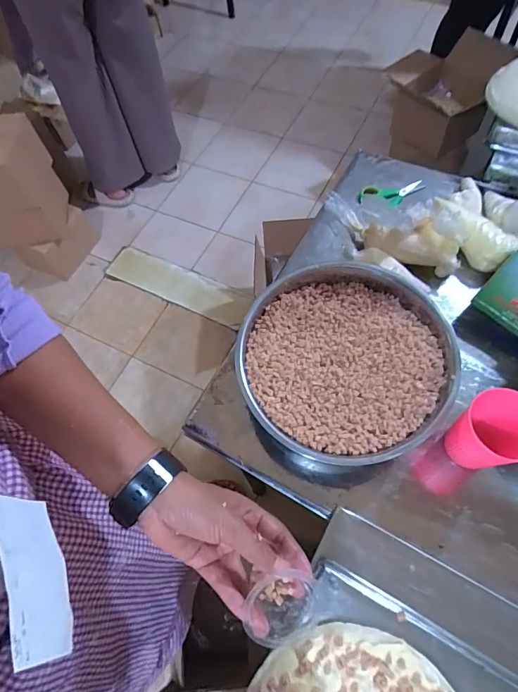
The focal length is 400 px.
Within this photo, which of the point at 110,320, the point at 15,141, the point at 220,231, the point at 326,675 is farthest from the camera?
the point at 220,231

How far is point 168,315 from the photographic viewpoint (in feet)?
4.750

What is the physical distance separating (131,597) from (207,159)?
173.9 cm

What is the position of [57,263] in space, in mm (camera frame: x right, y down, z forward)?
(-732, -298, 1468)

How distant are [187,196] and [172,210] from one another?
0.099 meters

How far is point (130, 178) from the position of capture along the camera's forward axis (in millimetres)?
1740

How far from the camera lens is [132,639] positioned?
17.75 inches

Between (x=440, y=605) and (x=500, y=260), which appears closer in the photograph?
(x=440, y=605)

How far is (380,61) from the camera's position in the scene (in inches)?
81.15

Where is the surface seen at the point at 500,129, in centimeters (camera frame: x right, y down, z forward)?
(38.2, -34.3, 64.1)

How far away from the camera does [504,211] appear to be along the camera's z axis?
606 millimetres

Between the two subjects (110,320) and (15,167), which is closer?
(15,167)

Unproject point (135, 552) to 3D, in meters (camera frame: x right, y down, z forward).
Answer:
(-0.132, 0.221, 0.434)

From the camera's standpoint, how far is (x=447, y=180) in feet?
2.244

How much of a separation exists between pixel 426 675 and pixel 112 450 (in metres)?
0.318

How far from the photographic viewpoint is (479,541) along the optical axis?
0.467 meters

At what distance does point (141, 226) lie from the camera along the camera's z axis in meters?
1.711

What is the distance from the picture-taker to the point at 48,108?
1.736m

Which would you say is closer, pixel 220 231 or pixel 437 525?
pixel 437 525

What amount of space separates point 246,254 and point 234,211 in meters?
0.194

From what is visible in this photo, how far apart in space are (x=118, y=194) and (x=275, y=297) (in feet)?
4.635

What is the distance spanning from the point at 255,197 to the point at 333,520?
1447 millimetres

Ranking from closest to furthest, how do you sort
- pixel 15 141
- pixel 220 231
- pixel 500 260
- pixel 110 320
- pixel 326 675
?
1. pixel 326 675
2. pixel 500 260
3. pixel 15 141
4. pixel 110 320
5. pixel 220 231
